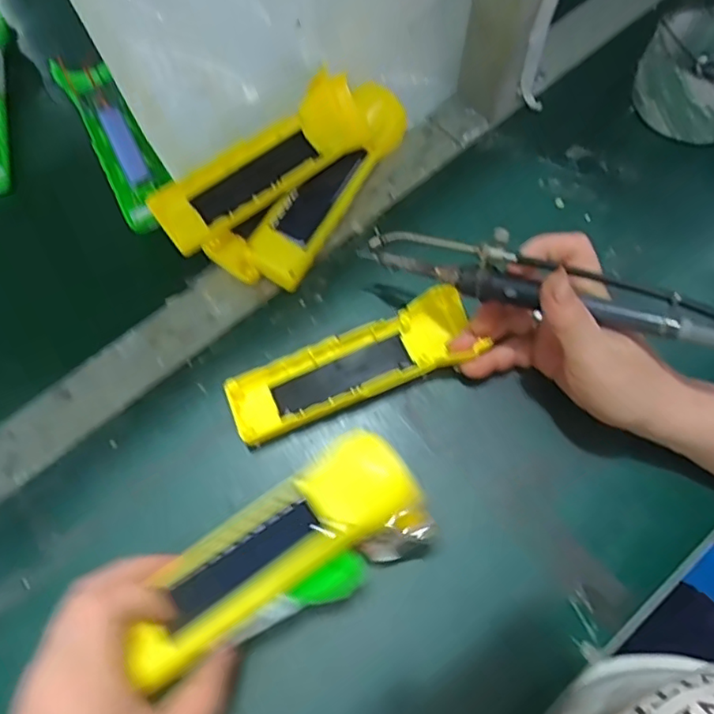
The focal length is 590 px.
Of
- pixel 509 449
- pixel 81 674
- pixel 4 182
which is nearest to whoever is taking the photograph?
pixel 81 674

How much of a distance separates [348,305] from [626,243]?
206 mm

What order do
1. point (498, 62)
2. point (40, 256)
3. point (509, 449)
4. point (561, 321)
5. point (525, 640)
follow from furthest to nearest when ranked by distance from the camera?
point (40, 256) > point (498, 62) > point (509, 449) > point (525, 640) > point (561, 321)

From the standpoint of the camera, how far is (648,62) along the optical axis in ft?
1.461

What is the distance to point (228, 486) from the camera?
0.369m

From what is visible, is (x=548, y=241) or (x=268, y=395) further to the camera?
(x=268, y=395)

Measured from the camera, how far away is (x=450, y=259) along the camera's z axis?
34.5 centimetres

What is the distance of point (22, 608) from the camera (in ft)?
1.138

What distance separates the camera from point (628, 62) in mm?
464

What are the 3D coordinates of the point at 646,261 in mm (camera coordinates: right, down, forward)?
(209, -69, 426)

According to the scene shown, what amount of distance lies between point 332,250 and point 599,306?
18.9 cm

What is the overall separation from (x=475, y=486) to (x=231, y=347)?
0.183 meters

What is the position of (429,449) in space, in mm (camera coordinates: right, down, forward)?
(45, 58, 371)

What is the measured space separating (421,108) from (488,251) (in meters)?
0.195

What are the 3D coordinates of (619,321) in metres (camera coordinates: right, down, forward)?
(0.139, -0.019, 0.313)

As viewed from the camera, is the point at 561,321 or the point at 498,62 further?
the point at 498,62

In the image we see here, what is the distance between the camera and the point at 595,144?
463 millimetres

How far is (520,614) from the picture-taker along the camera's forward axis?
1.108 feet

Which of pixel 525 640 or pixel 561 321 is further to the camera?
pixel 525 640

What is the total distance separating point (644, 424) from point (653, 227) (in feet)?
0.585

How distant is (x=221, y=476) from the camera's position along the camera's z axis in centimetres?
37.2

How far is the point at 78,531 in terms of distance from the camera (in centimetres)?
36.1

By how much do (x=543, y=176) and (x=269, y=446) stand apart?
0.285 metres
